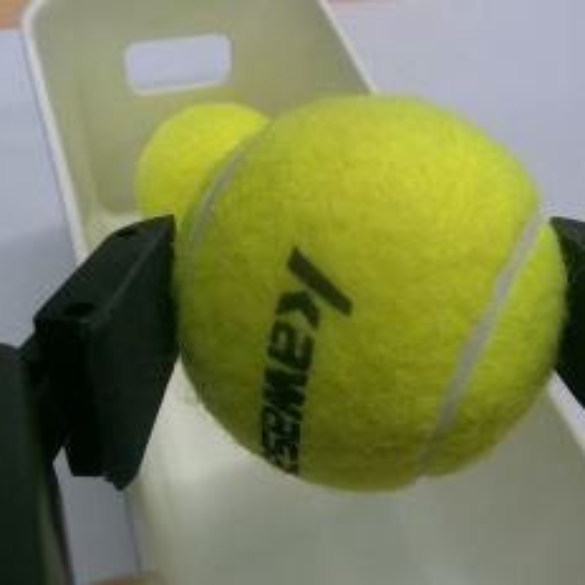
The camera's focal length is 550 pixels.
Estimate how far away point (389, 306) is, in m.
0.076
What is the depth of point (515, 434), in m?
0.140
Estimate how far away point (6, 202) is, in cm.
24.7
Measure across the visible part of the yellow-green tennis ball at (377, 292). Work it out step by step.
Actual span: about 6.5 cm
Edge pixels: (175, 292), (563, 292)
Span in the image = 563 - 175 = 388 px
